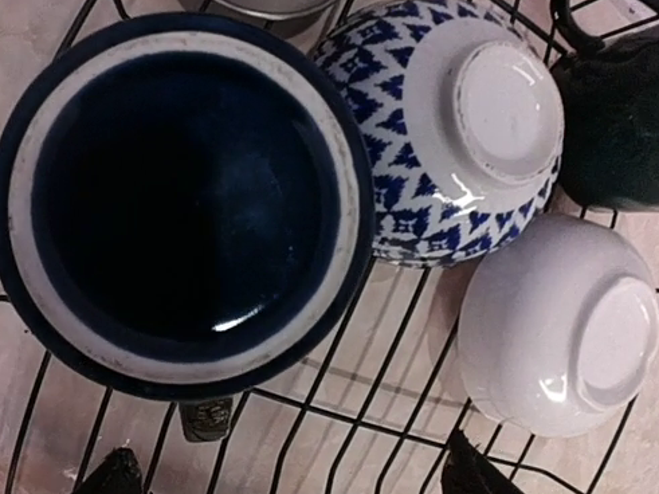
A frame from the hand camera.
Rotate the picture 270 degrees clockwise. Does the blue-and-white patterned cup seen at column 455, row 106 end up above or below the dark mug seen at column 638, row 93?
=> below
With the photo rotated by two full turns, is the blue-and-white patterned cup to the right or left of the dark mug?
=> left
